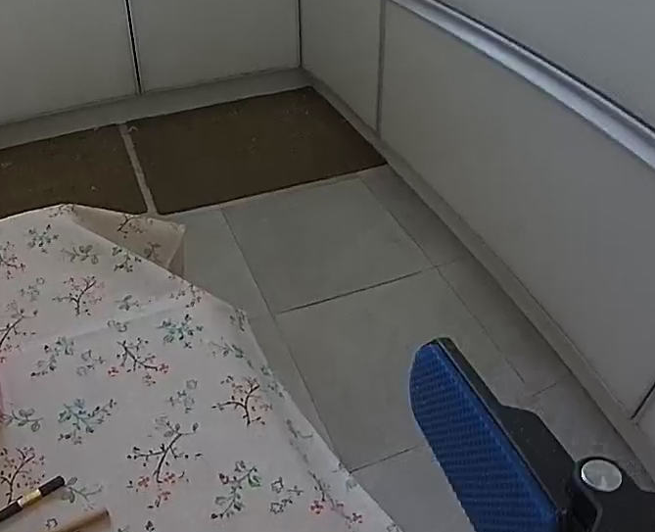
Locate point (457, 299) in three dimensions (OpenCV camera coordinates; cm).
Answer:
(21.6, 5.7, 98.2)

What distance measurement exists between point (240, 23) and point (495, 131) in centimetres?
74.2

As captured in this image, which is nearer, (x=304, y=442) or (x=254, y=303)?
(x=304, y=442)

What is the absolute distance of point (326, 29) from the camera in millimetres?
1251

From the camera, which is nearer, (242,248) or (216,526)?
(216,526)

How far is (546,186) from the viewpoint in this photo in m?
0.769

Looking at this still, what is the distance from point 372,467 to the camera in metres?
0.755

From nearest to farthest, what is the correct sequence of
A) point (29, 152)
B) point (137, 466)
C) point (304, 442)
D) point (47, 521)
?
point (47, 521)
point (137, 466)
point (304, 442)
point (29, 152)

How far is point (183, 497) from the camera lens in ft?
1.409

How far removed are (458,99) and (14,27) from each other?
0.911 metres

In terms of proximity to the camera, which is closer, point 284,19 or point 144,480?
point 144,480

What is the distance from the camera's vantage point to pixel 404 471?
2.461 feet

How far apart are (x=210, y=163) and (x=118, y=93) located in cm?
28.9

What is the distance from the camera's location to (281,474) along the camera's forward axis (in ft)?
1.480

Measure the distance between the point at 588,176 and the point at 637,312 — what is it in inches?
6.71

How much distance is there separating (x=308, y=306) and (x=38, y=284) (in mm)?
464

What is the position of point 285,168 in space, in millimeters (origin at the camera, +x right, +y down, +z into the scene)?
(-87, -203, 1252)

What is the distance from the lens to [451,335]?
3.029 ft

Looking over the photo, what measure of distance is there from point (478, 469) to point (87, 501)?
405mm

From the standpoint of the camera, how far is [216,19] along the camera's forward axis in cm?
127.3

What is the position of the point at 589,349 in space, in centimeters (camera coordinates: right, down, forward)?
(36.0, 11.9, 76.2)

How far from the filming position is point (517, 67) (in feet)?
2.447

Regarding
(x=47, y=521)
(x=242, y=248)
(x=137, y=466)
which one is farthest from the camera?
(x=242, y=248)
